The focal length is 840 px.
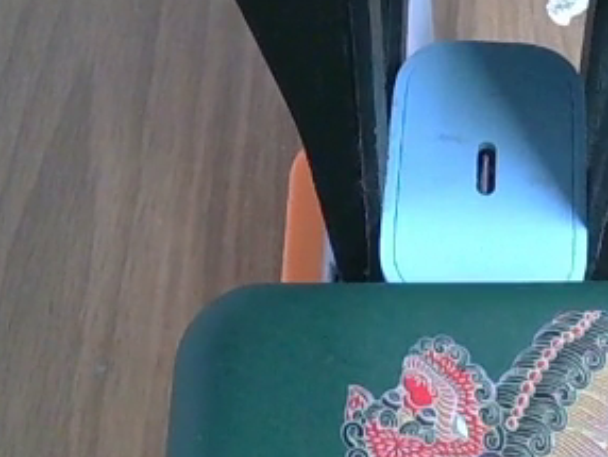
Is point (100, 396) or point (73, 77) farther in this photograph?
point (73, 77)

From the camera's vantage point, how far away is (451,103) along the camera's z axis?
117mm

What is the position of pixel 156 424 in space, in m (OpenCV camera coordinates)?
(-0.030, 0.041, 0.180)

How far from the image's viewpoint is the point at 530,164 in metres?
0.112

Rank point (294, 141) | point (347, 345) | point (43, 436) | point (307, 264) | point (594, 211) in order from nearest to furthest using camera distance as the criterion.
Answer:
point (347, 345) → point (594, 211) → point (307, 264) → point (43, 436) → point (294, 141)

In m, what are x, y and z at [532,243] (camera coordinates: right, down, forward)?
(0.030, 0.002, 0.107)

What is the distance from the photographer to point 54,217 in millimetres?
205

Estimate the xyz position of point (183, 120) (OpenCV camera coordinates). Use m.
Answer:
(-0.028, -0.026, 0.212)

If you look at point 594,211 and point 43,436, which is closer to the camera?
point 594,211

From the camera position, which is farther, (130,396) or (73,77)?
(73,77)

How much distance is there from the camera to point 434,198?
0.111 m

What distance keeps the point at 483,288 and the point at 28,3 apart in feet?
0.606

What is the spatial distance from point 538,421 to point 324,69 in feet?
0.153

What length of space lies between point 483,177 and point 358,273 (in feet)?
0.075

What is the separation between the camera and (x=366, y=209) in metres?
0.112

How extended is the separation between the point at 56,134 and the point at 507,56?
0.130 meters

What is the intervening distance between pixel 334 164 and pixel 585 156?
3.5 centimetres

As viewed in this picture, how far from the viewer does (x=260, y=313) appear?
0.087 metres

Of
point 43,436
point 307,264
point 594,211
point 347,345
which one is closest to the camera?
point 347,345

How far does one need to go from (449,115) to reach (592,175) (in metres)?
0.022

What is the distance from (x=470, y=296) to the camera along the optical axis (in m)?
0.084

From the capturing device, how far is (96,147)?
21.2cm

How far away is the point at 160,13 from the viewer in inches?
8.92
